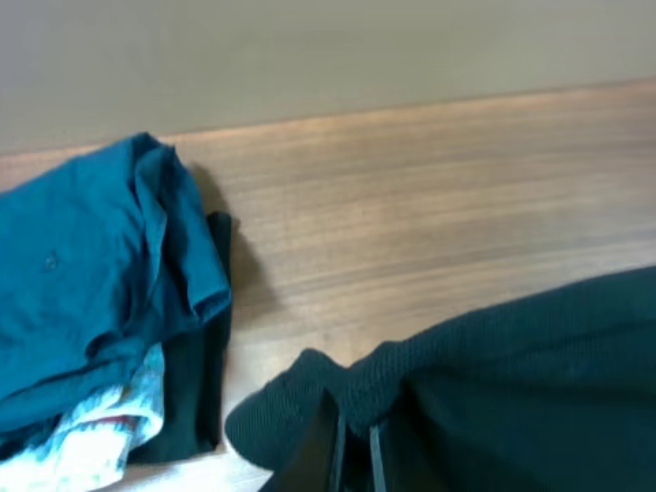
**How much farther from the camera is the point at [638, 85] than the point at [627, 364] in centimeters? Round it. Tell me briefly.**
Something like 36 centimeters.

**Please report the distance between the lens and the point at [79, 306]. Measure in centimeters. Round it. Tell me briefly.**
It's 39 centimeters away.

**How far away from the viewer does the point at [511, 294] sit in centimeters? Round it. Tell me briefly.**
Estimated at 46 centimeters.

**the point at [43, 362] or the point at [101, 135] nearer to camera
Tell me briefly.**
Should be the point at [43, 362].

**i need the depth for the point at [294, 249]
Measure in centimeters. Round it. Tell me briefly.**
Roughly 50 centimeters.

